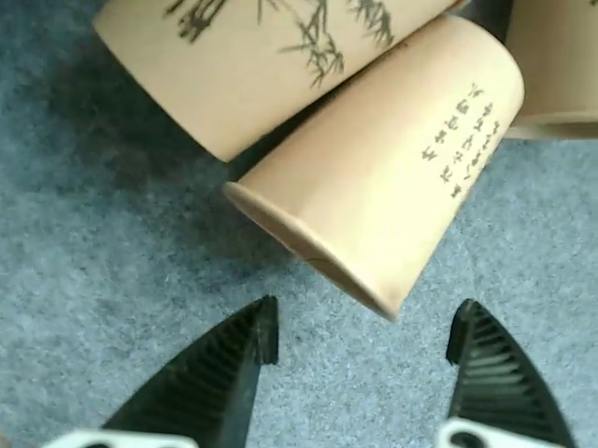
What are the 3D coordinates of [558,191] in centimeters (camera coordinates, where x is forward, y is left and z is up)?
(22.6, -13.4, 1.8)

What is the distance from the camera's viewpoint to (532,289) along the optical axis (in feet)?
0.796

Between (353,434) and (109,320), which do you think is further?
(353,434)

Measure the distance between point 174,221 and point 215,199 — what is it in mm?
18

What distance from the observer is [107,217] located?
15.5 centimetres

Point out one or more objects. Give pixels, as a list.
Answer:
- bamboo-printed cup [272,65]

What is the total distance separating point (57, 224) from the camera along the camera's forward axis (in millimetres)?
150

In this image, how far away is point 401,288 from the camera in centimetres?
11.8

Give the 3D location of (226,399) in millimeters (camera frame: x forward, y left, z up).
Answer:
(88, 17, -36)

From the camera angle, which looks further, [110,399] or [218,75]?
[110,399]

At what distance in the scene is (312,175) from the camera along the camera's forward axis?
0.113 metres

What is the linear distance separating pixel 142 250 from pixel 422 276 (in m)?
0.133

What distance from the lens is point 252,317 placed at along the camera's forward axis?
116 millimetres

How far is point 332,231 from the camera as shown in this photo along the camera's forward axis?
109 millimetres

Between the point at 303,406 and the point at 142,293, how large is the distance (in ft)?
0.331

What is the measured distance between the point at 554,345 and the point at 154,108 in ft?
0.873

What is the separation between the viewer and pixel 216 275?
0.577ft

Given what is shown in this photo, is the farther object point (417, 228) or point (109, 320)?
point (109, 320)
